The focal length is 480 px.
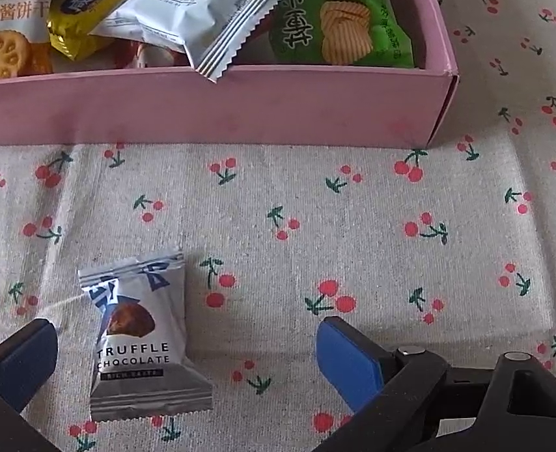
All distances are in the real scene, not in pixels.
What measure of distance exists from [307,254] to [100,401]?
8.8cm

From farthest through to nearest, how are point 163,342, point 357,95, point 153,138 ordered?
point 153,138, point 357,95, point 163,342

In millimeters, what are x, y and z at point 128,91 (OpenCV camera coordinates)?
(-53, -49, 165)

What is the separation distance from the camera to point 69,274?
17.2cm

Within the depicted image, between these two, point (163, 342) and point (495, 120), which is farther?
point (495, 120)

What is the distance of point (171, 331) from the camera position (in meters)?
0.149

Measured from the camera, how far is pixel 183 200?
0.187 meters

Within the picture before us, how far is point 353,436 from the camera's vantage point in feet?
0.220

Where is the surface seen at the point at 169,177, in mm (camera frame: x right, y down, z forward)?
(-43, -19, 191)

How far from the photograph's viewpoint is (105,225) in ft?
0.600

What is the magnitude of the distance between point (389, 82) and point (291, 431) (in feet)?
0.395

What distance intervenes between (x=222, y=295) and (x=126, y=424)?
0.057 m

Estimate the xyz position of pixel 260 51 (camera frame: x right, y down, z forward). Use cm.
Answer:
(-0.5, -6.6, 17.7)

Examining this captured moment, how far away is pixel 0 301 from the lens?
6.49 inches

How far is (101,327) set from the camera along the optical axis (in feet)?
0.492

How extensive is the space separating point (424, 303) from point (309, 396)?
0.052 m

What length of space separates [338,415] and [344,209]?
7.5 cm

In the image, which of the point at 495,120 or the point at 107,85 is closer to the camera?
the point at 107,85

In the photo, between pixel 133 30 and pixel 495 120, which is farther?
pixel 495 120

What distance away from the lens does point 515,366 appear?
8.6 cm

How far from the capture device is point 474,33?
0.738 ft

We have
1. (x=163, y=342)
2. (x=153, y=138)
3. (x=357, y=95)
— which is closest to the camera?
(x=163, y=342)

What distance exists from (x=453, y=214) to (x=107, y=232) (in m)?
0.135
